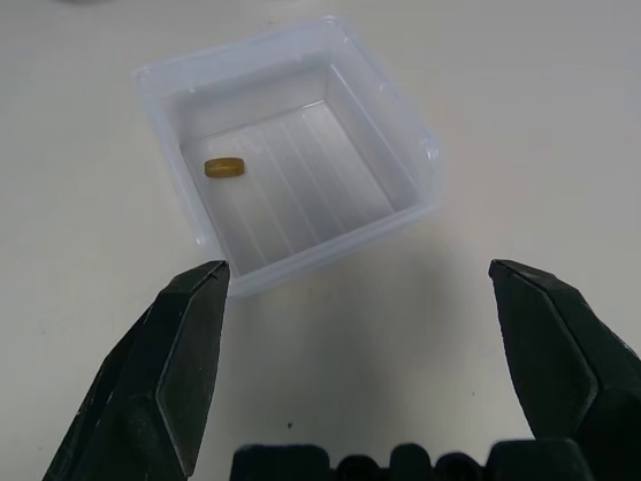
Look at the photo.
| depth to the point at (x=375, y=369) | 18.1 cm |
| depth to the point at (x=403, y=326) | 19.0 cm |
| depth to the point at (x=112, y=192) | 22.2 cm |
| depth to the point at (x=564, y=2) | 30.6 cm |
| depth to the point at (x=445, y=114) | 24.9 cm |
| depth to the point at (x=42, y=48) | 27.7 cm |
